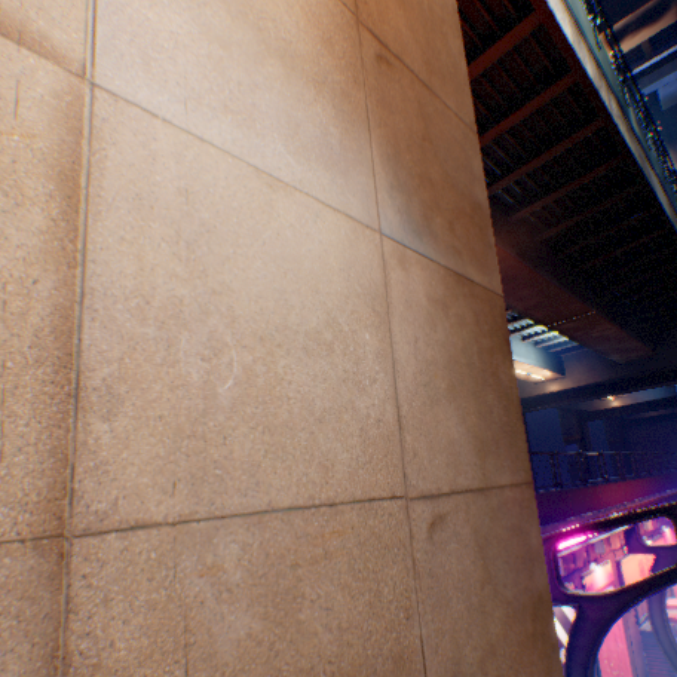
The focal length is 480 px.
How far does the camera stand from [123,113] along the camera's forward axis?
1.87 metres

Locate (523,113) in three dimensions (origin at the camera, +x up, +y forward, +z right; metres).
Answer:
(4.81, 10.52, 4.06)

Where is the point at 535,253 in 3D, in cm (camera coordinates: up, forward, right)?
(269, 1512, 640)

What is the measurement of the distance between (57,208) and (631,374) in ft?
102

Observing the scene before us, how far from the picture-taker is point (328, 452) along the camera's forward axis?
205cm

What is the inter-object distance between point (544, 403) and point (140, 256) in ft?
111

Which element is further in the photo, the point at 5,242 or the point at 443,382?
the point at 443,382

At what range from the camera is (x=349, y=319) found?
240 cm

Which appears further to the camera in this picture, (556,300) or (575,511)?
(556,300)

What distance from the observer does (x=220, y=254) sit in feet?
6.48

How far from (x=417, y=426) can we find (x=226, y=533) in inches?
49.0

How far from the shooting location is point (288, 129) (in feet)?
8.18

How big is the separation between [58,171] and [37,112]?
189 mm

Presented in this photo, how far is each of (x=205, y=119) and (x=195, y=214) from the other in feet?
1.51

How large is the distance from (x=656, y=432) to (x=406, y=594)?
6029 cm

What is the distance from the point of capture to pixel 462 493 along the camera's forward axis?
8.71 feet

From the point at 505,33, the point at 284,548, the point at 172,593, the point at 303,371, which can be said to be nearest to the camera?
the point at 172,593

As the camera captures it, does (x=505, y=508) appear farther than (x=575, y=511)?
No

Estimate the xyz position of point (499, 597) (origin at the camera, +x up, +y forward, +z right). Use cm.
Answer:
(-156, 262, 97)

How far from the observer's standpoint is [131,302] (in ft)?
5.47

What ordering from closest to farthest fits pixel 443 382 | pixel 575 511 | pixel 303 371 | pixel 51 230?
pixel 51 230 < pixel 303 371 < pixel 443 382 < pixel 575 511

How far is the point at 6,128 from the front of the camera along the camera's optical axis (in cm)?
158

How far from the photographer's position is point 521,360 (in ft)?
83.1
